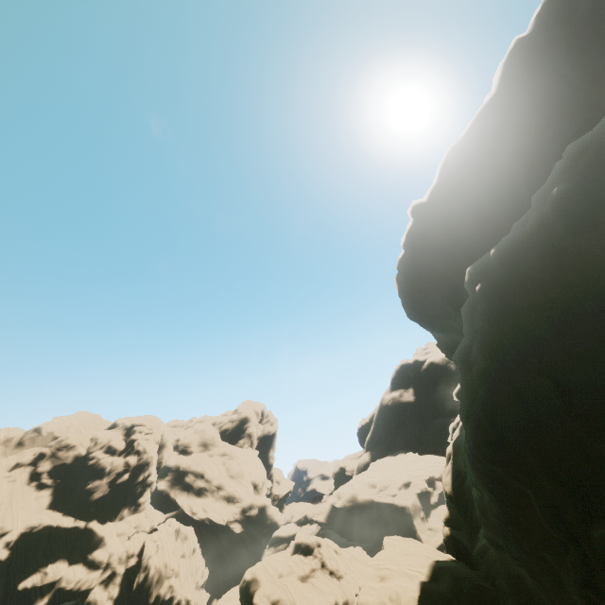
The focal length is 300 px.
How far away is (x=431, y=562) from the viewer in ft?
74.9

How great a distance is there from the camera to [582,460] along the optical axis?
9945 millimetres

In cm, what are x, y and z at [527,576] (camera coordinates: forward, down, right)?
(1511, 1367, 1121)

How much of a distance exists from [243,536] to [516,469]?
248ft

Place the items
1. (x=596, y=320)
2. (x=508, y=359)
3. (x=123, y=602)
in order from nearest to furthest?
(x=596, y=320)
(x=508, y=359)
(x=123, y=602)

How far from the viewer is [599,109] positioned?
76.2 ft

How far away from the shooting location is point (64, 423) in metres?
71.0

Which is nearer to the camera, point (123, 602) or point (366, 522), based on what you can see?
point (123, 602)

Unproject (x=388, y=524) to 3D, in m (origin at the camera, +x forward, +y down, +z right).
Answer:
(61.25, 44.88, 17.32)

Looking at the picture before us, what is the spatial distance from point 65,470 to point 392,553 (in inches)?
2340

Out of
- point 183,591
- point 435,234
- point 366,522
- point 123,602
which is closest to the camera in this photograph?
point 435,234

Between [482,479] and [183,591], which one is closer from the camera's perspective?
[482,479]

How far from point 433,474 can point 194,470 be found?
58065 mm

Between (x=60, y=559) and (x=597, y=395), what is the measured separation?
219ft

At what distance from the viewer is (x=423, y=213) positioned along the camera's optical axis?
37.6m

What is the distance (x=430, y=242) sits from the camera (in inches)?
1481

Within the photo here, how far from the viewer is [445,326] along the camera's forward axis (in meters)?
41.4

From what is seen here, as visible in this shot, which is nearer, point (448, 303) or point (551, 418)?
point (551, 418)

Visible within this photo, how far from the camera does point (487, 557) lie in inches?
786

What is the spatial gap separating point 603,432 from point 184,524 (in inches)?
3168

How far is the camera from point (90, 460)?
55.6 meters

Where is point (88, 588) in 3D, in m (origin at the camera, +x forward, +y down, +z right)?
(42.41, 40.09, -30.02)

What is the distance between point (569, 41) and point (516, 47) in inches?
180
